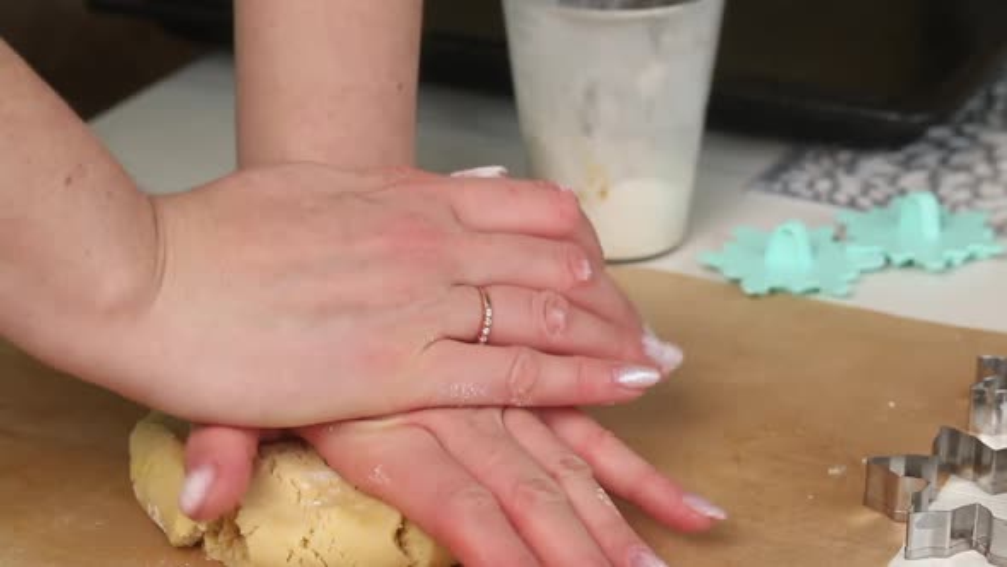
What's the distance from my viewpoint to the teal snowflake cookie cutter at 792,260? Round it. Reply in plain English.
32 inches from the camera.
